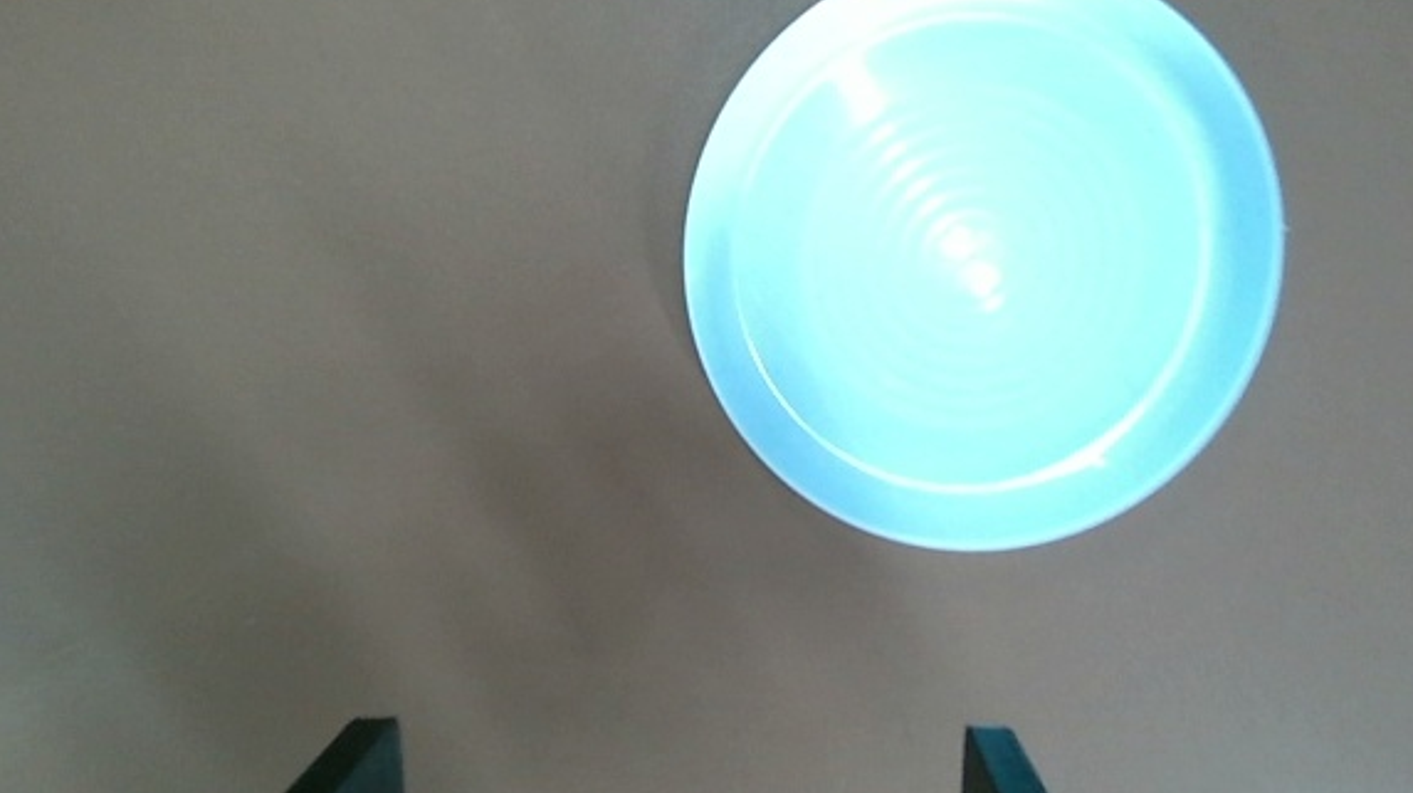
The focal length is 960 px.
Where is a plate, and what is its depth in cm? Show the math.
Pixel: (984, 250)
Endpoints: (685, 249), (1283, 249)
Apparent span = 1283 - 685 = 598 px
Physical span ~ 18.6 cm
Depth = focal length * physical span / apparent span = 960 * 18.6 / 598 = 29.9 cm
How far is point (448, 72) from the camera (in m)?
0.30
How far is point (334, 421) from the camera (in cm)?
32.5
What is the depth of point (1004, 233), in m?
0.31
